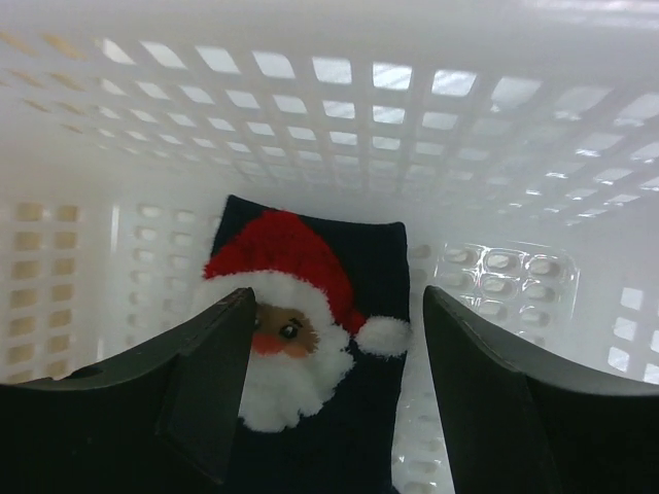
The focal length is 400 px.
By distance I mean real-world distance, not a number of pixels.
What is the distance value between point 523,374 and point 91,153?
14.1 cm

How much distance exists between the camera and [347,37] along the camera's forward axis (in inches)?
2.49

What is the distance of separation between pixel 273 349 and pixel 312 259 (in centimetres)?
3.6

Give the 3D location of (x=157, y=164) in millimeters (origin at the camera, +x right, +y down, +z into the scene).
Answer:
(-63, -29, 141)

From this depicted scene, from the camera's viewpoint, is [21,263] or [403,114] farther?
[21,263]

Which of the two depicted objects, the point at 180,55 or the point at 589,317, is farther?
the point at 589,317

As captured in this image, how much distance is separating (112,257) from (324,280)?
0.306 ft

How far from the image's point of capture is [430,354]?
138mm

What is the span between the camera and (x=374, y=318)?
0.486 ft

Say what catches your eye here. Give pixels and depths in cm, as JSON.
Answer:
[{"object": "navy Santa sock", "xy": [299, 256], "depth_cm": 14.6}]

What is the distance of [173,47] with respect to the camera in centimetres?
7.3

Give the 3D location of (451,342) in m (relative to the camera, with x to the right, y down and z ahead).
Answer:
(0.032, 0.026, 0.111)

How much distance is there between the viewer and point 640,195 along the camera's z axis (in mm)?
100

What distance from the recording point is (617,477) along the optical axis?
5.0cm

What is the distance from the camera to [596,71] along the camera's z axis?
0.060 metres

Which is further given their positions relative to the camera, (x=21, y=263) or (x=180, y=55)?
(x=21, y=263)

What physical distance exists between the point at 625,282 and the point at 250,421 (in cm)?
14.0

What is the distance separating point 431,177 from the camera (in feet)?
0.375
